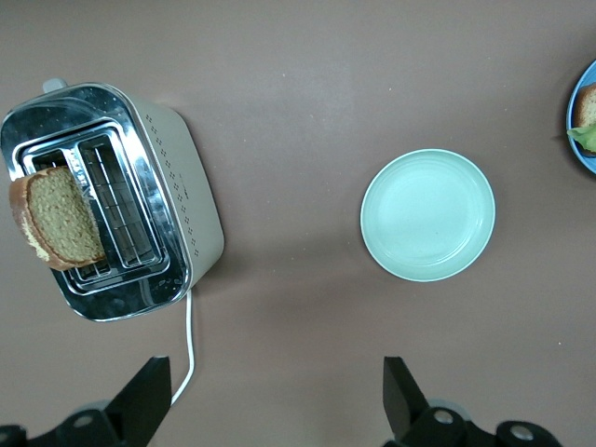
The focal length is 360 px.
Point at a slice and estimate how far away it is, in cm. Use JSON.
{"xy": [50, 209], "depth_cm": 35.6}
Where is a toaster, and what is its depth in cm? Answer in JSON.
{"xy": [127, 149], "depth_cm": 36.7}
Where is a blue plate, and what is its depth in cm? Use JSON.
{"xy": [582, 83], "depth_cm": 50.4}
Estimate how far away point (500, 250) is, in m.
0.56
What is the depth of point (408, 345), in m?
0.59
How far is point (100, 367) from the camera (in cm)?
61.3
